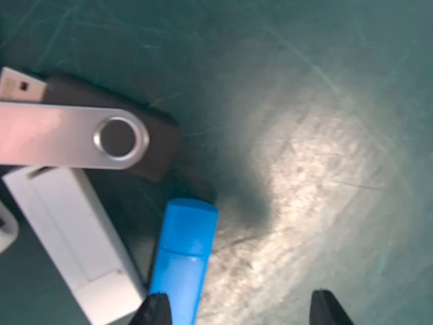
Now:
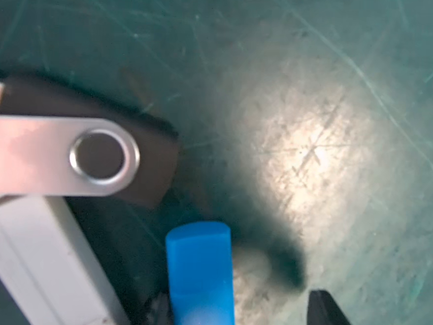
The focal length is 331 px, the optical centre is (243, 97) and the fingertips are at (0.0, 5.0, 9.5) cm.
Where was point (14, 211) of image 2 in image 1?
[48, 181]
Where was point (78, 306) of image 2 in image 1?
[98, 260]
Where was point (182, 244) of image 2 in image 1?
[178, 215]
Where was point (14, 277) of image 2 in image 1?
[47, 233]
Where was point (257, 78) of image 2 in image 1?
[242, 81]
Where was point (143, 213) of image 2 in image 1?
[148, 187]
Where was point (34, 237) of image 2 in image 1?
[63, 202]
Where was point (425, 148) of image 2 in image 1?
[383, 143]
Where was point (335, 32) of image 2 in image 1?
[305, 46]
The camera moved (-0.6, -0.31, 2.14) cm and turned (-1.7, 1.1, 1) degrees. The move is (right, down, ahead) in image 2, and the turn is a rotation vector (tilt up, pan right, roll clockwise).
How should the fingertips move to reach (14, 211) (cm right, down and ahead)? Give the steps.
Match in image 1: (48, 181)
Lens distortion: small
Without the rotation = (48, 181) rotated by (1.7, -1.1, -1) degrees = (42, 175)
Disparity in y = 175 - 211 = -36 px
Pixels from centre = 175 - 97 = 78 px
Depth = (focal length * move down - pixels from centre * move ahead) / disparity = (331 * (-0.31) - 78 * 2.14) / (-36) = (-102.61 - 166.92) / (-36) = -269.53 / (-36) = 7.5 cm
Right of the camera ≈ -5.2 cm
Down from the camera ≈ 2.4 cm
From the fingertips = (right, down, depth) - fingertips = (-5.2, 2.4, 7.5) - (0.0, 5.0, 9.5) = (-5.2, -2.6, -2.0) cm
Between the fingers? no
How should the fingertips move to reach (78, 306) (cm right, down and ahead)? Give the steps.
Match in image 1: (98, 260)
Lens distortion: small
Without the rotation = (98, 260) rotated by (1.7, -1.1, -1) degrees = (95, 252)
Disparity in y = 252 - 306 = -54 px
Pixels from centre = 252 - 97 = 155 px
Depth = (focal length * move down - pixels from centre * move ahead) / disparity = (331 * (-0.31) - 155 * 2.14) / (-54) = (-102.61 - 331.7) / (-54) = -434.31 / (-54) = 8.0 cm
Right of the camera ≈ -4.0 cm
Down from the camera ≈ 4.8 cm
From the fingertips = (right, down, depth) - fingertips = (-4.0, 4.8, 8.0) - (0.0, 5.0, 9.5) = (-4.0, -0.2, -1.5) cm
Between the fingers? maybe
